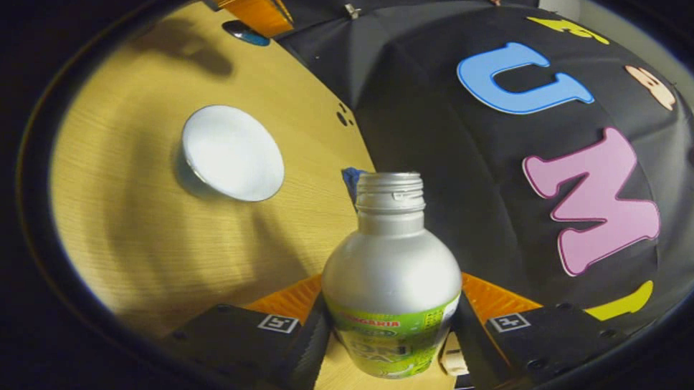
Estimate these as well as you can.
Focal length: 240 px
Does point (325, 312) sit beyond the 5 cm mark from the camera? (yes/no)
yes
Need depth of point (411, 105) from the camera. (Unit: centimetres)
approximately 54.8 cm
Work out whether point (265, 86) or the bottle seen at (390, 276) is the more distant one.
point (265, 86)
